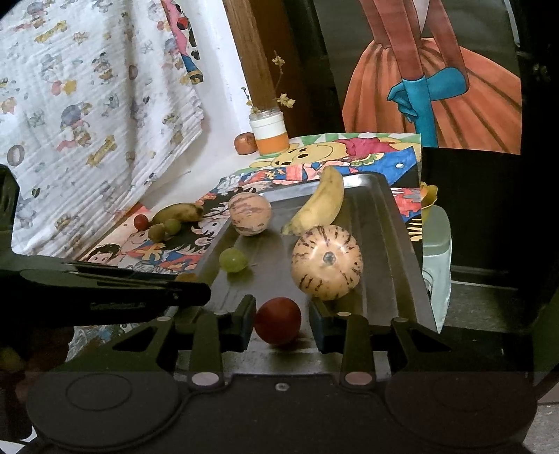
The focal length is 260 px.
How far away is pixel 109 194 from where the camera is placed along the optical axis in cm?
40.6

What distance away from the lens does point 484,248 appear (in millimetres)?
757

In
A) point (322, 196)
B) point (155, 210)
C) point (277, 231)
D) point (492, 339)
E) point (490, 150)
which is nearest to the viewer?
point (322, 196)

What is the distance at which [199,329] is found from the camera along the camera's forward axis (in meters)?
0.080

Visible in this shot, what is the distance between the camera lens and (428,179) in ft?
2.457

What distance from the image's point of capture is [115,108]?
37.3 centimetres

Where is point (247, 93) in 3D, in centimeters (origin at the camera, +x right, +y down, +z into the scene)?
(-9.9, -41.5, 65.0)

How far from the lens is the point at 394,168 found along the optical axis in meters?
0.333

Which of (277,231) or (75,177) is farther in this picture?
(75,177)

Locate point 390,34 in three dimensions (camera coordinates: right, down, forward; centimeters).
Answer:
(31.1, -59.5, 52.9)

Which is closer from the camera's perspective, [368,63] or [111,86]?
[111,86]

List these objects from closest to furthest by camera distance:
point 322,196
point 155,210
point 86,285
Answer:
1. point 86,285
2. point 322,196
3. point 155,210

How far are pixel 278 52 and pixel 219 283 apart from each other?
0.677 meters

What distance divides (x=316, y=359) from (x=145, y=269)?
254 mm

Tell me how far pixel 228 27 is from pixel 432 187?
28.40 inches

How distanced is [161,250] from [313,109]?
2.322 ft

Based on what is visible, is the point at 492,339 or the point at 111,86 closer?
the point at 111,86

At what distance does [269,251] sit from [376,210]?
0.127 meters

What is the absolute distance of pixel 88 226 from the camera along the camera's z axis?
0.374 meters

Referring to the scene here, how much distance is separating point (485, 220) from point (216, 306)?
0.912 metres

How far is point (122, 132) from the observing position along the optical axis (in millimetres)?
399

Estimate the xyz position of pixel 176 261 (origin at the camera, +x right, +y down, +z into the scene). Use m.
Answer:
(-0.131, 0.026, 0.305)

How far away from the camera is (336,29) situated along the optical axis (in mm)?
592
